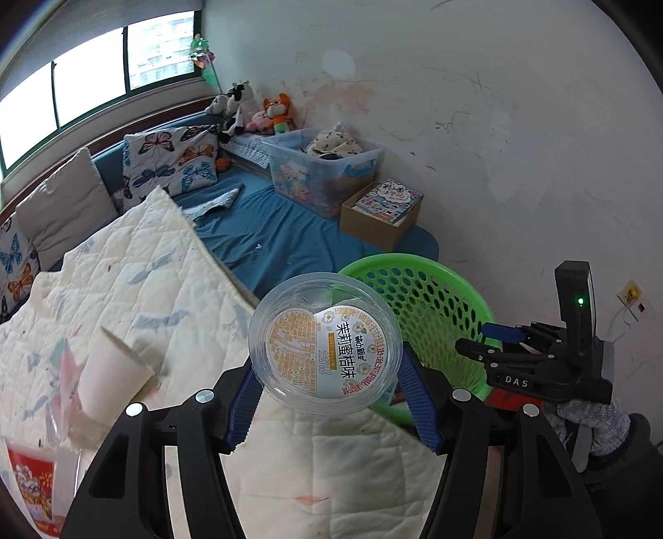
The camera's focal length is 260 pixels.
Is the spot at pixel [497, 231] less than 1 m from the camera? Yes.
Under 0.2 m from the camera, the cream quilted cloth bedspread @ [124, 265]? No.
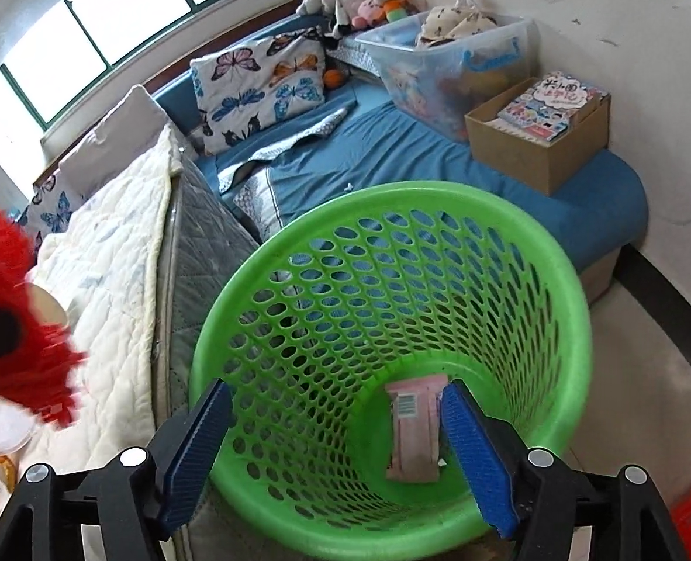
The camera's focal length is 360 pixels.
Is the green perforated bin @ [576, 324] less than 0.1 m from the camera? No.
Under 1 m from the camera, the blue sheet @ [392, 154]? Yes.
